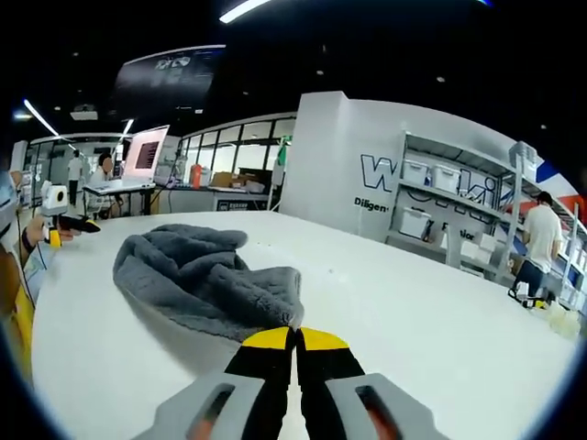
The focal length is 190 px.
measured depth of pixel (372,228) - 102 in
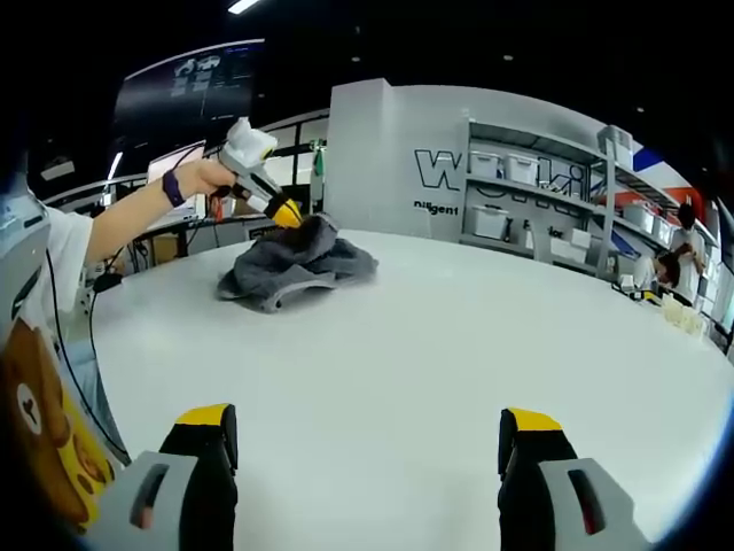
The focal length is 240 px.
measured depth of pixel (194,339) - 9 in
